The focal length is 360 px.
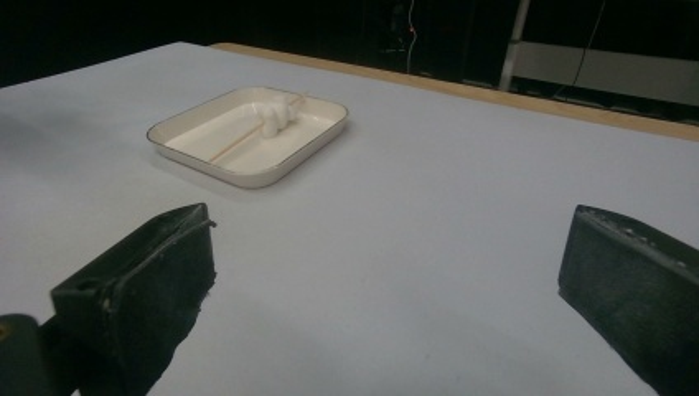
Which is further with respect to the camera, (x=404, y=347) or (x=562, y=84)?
(x=562, y=84)

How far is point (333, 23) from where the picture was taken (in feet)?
5.550

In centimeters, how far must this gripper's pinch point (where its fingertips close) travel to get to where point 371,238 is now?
12.5

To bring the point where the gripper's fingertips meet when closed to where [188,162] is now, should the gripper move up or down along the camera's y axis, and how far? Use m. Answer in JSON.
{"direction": "up", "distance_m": 0.036}

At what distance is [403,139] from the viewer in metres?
0.343

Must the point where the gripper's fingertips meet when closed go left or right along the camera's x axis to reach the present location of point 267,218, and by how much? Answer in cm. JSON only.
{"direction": "left", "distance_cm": 6.6}

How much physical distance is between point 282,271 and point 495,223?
0.146 metres

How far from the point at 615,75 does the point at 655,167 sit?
147.7cm

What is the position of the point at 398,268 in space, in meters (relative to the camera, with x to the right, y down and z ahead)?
(0.029, 0.042, 0.215)

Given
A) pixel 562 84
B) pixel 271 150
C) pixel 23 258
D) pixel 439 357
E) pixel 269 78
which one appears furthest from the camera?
pixel 562 84

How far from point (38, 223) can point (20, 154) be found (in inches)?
5.16

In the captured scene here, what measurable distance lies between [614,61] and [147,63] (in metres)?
1.645

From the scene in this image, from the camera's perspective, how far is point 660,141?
0.329 meters

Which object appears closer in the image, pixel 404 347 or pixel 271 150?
pixel 404 347

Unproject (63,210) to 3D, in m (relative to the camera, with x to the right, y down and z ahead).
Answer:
(-0.212, 0.009, 0.264)

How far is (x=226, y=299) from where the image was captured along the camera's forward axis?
19.9 centimetres

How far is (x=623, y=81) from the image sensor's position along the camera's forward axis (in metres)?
1.426

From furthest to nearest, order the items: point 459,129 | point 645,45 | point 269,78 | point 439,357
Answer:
point 645,45, point 269,78, point 459,129, point 439,357

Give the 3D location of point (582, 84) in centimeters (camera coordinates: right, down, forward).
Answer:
(99.1, -47.7, 150.7)

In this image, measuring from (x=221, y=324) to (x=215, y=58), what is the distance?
50.7cm

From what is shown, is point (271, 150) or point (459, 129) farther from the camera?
point (459, 129)

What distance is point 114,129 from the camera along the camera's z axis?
372 millimetres

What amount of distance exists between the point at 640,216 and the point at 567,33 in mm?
1522

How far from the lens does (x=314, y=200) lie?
0.882 ft

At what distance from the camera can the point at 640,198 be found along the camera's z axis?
263 mm

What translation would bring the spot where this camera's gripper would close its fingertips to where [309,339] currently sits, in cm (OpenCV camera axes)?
(-2.9, 6.4, 6.7)

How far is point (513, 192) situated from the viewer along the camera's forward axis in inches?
10.74
